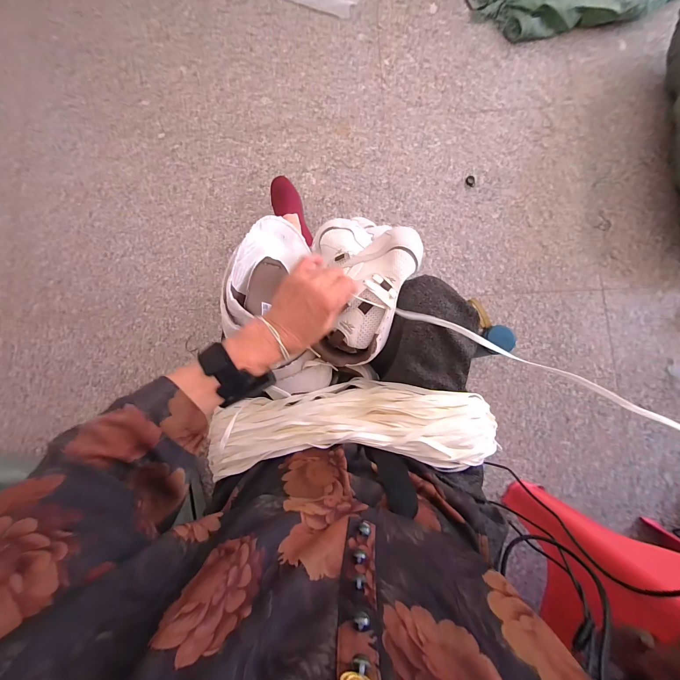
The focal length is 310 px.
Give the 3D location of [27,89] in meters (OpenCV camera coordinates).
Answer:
(-0.953, -0.762, 0.933)

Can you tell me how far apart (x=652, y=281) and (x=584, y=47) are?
77.9cm

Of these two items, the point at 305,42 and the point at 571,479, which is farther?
the point at 305,42

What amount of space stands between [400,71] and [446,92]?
0.163 m

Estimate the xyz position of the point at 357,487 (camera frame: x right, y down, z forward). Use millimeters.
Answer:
(19, 165, 343)

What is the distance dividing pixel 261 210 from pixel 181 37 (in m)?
0.632

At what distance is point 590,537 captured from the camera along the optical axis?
2.026 feet

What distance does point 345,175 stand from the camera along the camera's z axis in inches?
37.08

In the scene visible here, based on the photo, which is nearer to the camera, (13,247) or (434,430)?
(434,430)

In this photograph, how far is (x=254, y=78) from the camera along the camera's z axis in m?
0.972

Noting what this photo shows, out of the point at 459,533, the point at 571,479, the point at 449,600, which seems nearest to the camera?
the point at 449,600

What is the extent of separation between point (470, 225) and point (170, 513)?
0.980m

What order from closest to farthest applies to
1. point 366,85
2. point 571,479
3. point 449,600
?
point 449,600, point 571,479, point 366,85

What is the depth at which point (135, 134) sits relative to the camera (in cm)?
94.6

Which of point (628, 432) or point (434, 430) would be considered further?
point (628, 432)

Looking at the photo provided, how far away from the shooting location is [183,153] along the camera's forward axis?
94.3 cm

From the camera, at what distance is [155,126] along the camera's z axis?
951mm

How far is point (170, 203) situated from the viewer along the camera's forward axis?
36.67 inches

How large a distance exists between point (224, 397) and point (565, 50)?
1.450 m

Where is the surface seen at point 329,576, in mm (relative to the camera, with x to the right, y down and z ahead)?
(-8, 178, 231)

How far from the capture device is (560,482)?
0.838m

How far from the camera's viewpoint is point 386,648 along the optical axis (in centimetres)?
18.8

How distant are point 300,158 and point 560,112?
815 millimetres
